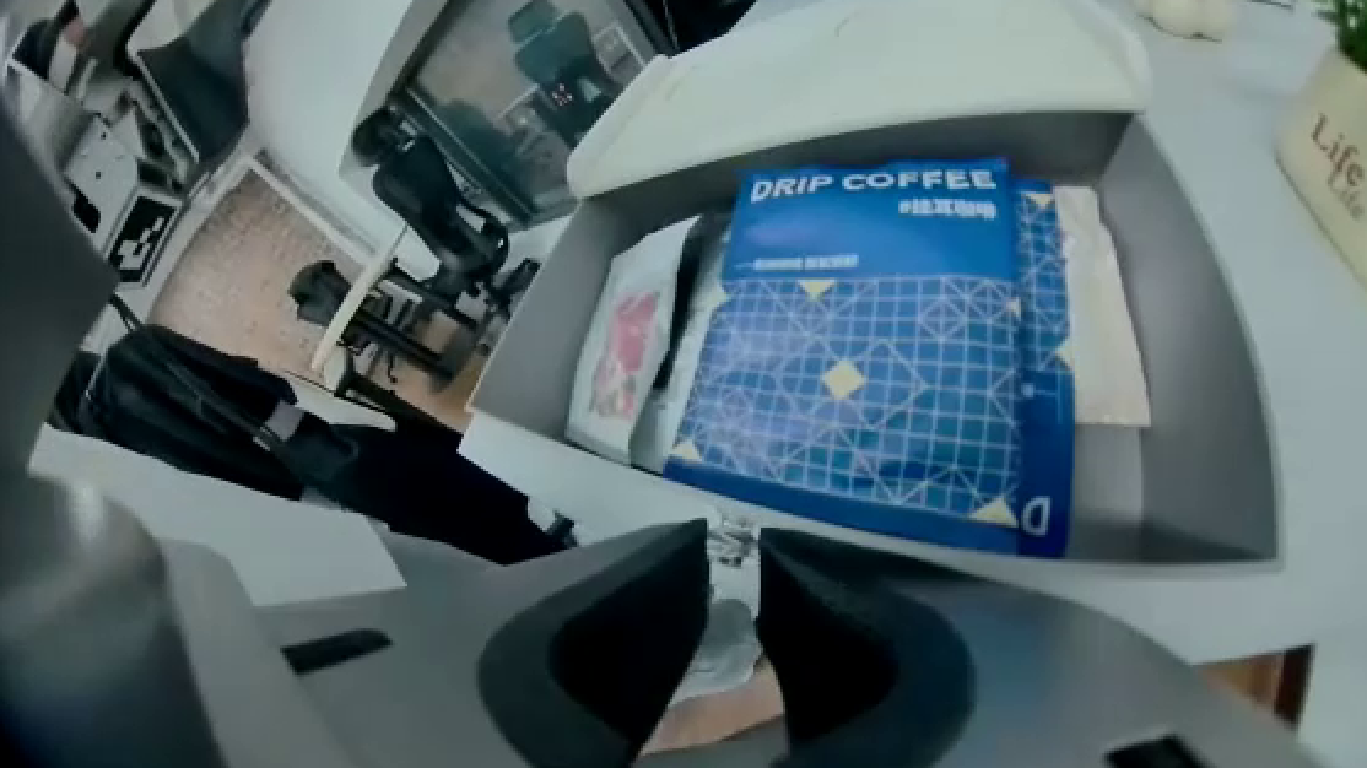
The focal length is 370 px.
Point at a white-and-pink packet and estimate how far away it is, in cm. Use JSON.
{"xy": [629, 361], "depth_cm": 15.5}
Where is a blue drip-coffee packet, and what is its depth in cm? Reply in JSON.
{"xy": [879, 347], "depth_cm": 10.1}
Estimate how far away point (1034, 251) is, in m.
0.097
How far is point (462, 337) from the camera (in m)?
2.068
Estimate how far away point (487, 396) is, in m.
0.141
